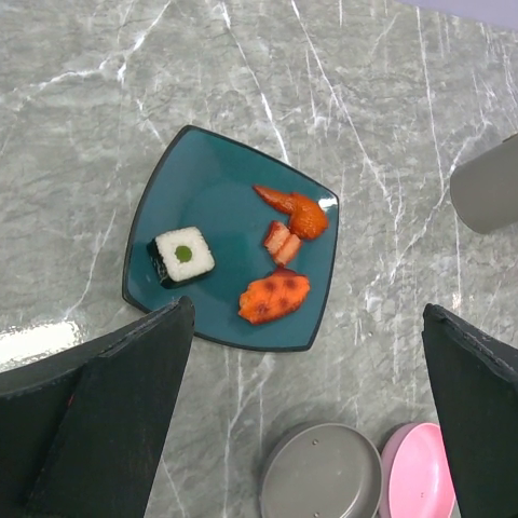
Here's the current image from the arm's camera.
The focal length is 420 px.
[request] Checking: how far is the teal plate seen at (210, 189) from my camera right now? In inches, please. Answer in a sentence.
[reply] The teal plate seen at (210, 189) lies at roughly 15.2 inches from the camera.
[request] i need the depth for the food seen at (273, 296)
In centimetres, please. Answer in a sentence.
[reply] Along the camera's viewing axis, the food seen at (273, 296) is 37.4 centimetres out.
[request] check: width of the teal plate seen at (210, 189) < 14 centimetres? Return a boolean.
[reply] false
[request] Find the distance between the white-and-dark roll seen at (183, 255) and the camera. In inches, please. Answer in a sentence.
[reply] From the lens, the white-and-dark roll seen at (183, 255) is about 13.3 inches away.
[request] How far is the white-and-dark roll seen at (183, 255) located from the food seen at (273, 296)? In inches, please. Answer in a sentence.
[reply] The white-and-dark roll seen at (183, 255) and the food seen at (273, 296) sit about 3.3 inches from each other.
